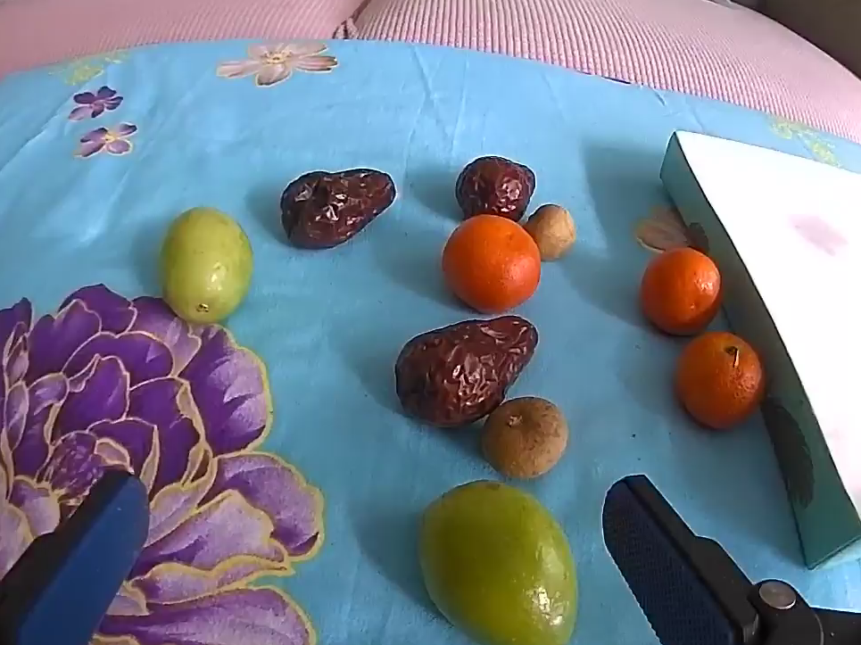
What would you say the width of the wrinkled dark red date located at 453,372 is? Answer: 3.1 cm
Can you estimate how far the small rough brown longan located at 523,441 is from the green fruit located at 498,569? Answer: 4.4 cm
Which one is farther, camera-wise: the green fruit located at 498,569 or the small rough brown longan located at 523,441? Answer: the small rough brown longan
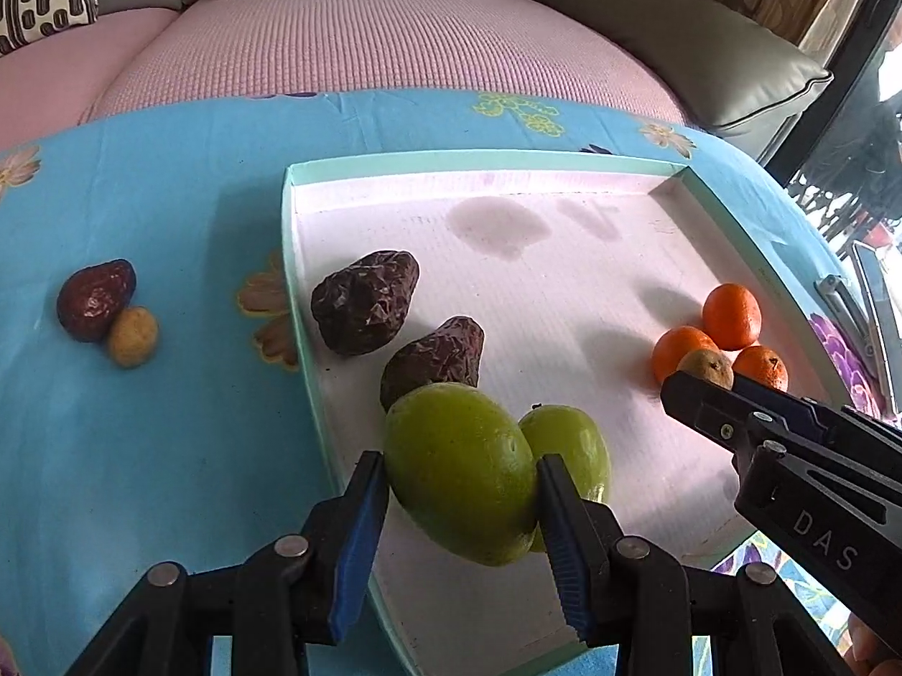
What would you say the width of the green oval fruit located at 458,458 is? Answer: 3.7 cm
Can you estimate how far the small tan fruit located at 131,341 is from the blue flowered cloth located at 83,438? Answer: 4.6 cm
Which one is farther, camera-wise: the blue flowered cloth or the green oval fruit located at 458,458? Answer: the blue flowered cloth
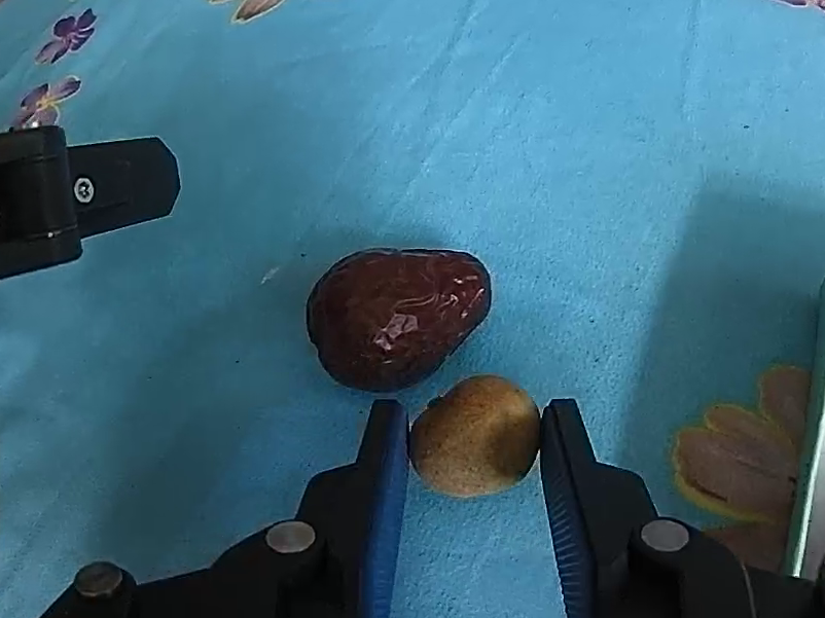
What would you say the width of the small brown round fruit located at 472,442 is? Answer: 2.6 cm
